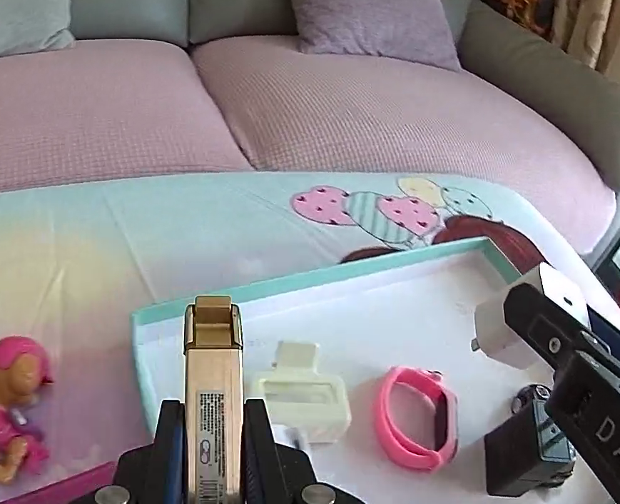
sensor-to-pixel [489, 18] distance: 1059 mm
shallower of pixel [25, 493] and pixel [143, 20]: pixel [25, 493]
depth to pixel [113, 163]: 404 mm
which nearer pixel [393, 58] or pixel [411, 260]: pixel [411, 260]
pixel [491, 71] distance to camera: 1006 mm
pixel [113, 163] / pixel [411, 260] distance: 298 mm
